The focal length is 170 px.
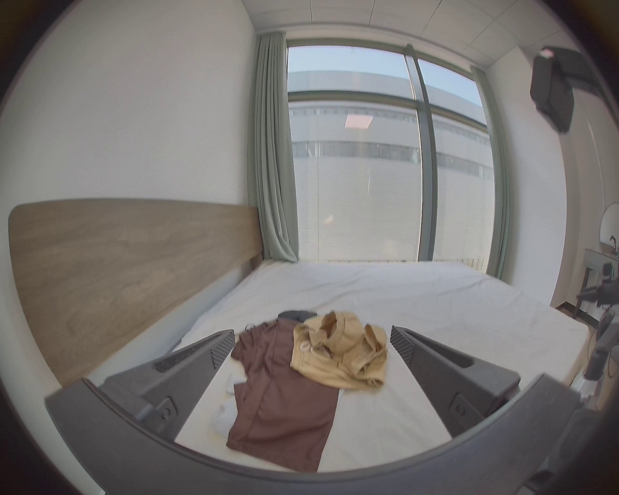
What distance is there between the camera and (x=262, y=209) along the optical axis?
133.1cm

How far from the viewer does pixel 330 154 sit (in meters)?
1.458

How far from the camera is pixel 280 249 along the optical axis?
139.3 cm

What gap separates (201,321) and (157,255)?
0.311 metres

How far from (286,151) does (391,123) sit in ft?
3.724

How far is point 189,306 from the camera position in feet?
2.008

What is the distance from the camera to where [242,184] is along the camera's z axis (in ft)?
3.973

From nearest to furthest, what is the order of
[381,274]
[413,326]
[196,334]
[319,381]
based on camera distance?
[319,381], [196,334], [413,326], [381,274]

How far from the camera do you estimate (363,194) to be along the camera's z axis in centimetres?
151.3

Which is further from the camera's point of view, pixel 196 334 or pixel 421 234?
pixel 421 234

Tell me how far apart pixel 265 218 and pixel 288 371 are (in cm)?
116.2

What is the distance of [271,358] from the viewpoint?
38.6 cm

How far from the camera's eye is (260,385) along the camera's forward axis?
31.0 cm

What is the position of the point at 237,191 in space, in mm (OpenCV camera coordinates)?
(-519, -405, 1118)

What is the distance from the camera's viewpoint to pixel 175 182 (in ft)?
1.759

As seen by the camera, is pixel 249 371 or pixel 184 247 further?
pixel 184 247

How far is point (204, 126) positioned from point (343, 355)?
1.175m

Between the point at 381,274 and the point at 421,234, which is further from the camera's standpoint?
the point at 421,234

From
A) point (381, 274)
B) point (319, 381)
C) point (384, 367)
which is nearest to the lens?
point (319, 381)

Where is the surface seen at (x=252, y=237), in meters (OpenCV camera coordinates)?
(-0.443, -0.086, 1.274)

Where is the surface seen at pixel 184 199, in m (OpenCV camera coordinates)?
(-0.529, -0.207, 0.593)

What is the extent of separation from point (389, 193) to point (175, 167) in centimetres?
165.8

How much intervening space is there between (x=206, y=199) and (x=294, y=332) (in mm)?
761
